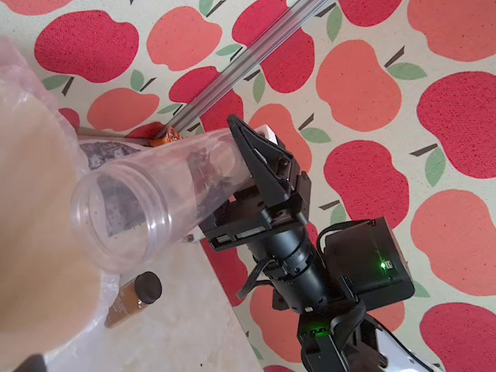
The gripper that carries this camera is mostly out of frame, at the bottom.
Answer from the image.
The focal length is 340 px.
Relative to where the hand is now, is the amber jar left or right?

left

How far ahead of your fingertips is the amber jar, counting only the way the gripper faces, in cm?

30.5 centimeters

